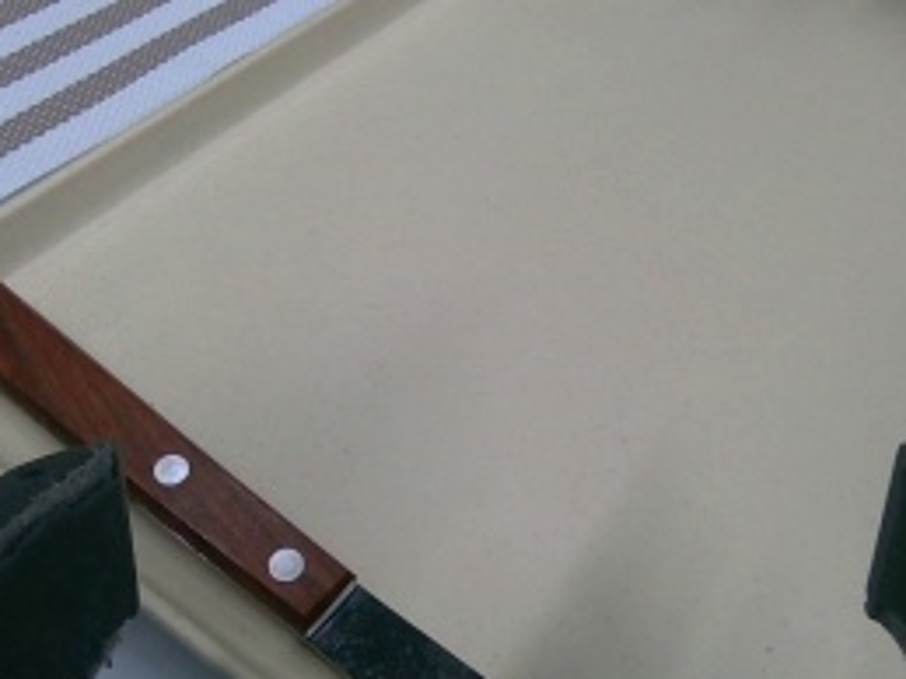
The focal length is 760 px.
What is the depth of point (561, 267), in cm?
18.8
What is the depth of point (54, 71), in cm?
21.0
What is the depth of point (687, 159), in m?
0.22
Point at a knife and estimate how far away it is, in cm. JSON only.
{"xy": [218, 509], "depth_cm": 13.2}
